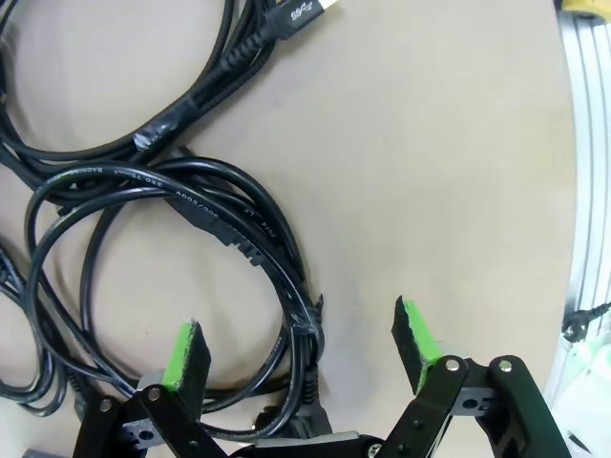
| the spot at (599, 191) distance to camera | 299mm |
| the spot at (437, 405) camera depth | 79mm |
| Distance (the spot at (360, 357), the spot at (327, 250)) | 66mm |
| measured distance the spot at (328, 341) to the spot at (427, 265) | 64mm |
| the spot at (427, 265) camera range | 165mm |
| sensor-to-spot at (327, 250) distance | 162mm |
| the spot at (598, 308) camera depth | 314mm |
